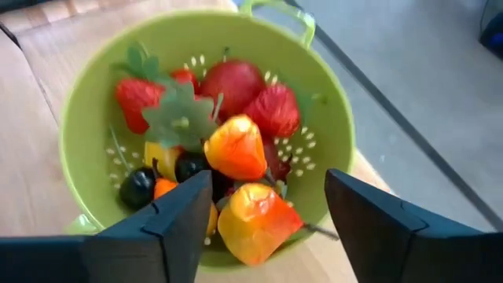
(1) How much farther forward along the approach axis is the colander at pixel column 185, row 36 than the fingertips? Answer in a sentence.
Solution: Ignoring sideways offset, the colander at pixel column 185, row 36 is ahead of the fingertips along the tool axis by 8.5 cm.
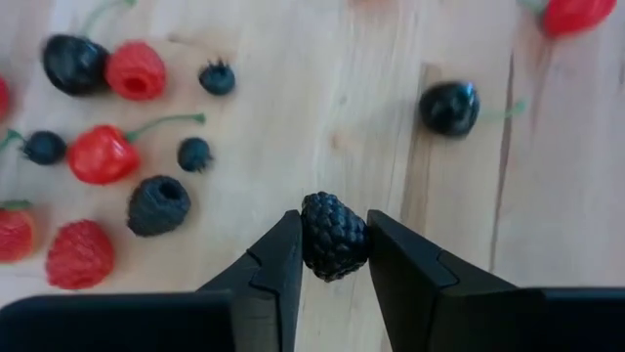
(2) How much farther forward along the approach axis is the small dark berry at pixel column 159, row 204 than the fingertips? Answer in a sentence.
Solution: Ignoring sideways offset, the small dark berry at pixel column 159, row 204 is ahead of the fingertips along the tool axis by 1.3 cm.
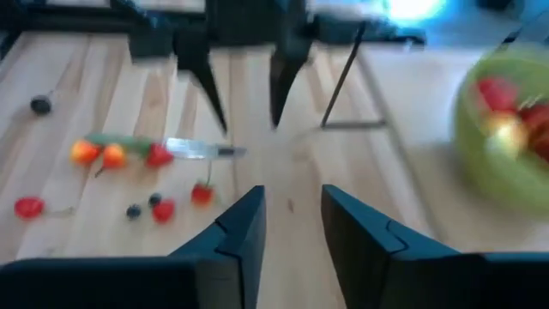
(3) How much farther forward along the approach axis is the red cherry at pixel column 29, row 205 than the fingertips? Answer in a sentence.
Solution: Ignoring sideways offset, the red cherry at pixel column 29, row 205 is ahead of the fingertips along the tool axis by 17.1 cm.
